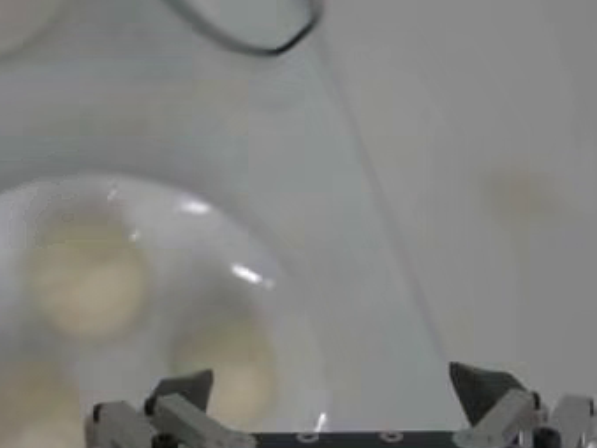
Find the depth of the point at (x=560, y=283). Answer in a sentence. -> In this image, the depth of the point at (x=560, y=283) is roughly 484 mm.
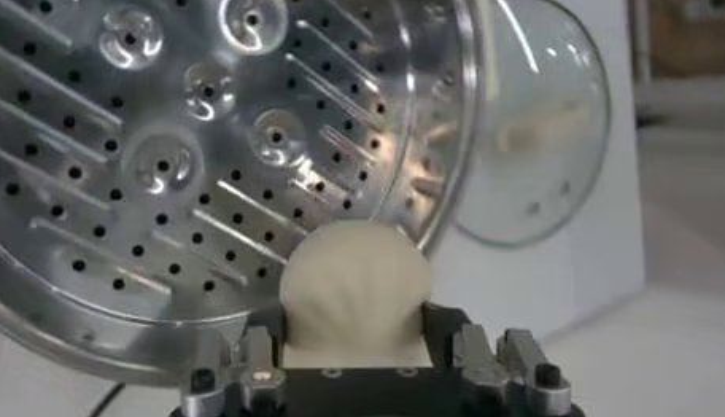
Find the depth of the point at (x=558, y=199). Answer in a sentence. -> In this image, the depth of the point at (x=558, y=199) is roughly 655 mm.
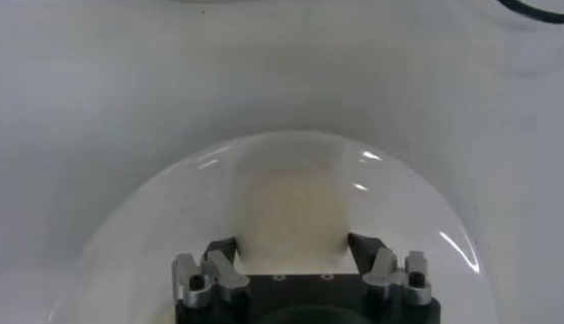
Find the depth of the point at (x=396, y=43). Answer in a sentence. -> In this image, the depth of the point at (x=396, y=43) is roughly 275 mm.
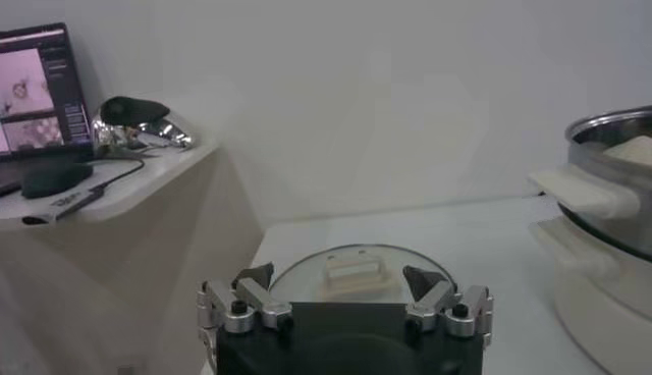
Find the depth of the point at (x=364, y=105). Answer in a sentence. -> In this image, the depth of the point at (x=364, y=105) is roughly 651 mm.
